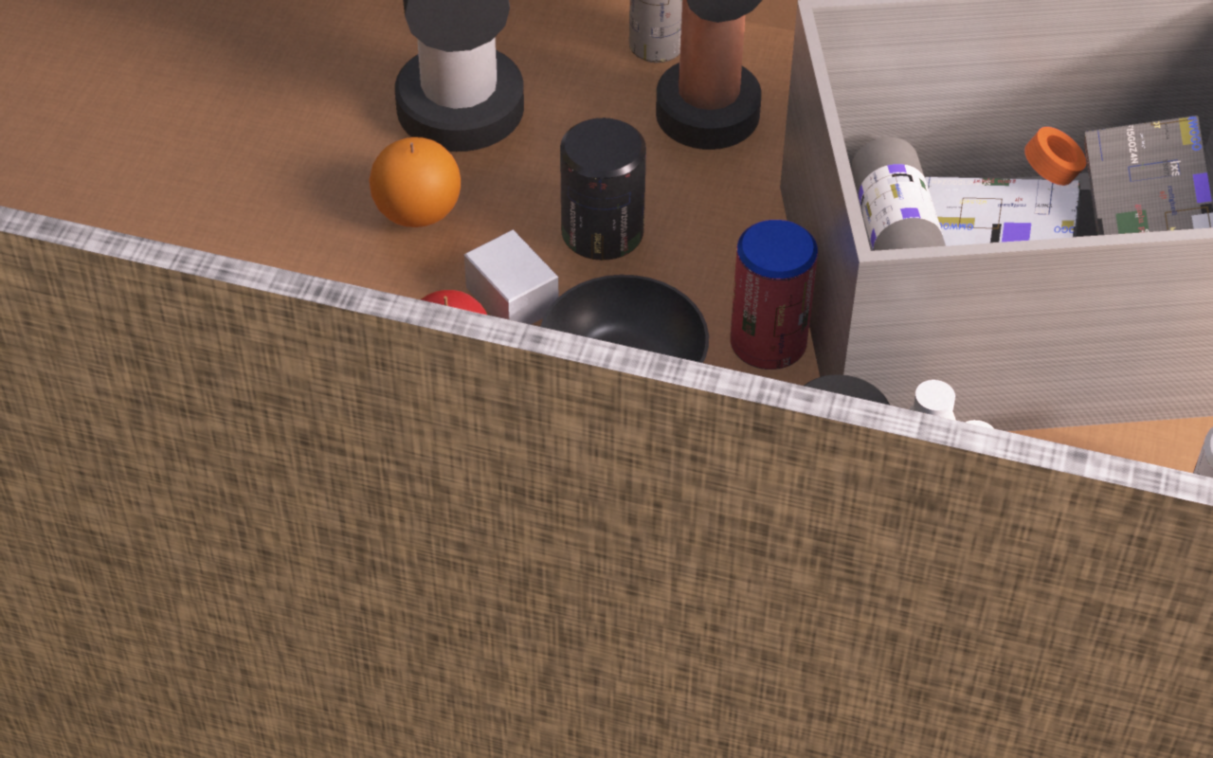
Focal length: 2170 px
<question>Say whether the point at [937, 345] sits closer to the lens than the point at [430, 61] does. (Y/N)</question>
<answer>Y</answer>
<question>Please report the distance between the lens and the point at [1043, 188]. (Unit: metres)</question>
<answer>1.9</answer>
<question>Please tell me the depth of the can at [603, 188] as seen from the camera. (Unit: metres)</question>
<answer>1.8</answer>
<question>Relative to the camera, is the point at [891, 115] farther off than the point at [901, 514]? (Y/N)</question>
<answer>Y</answer>
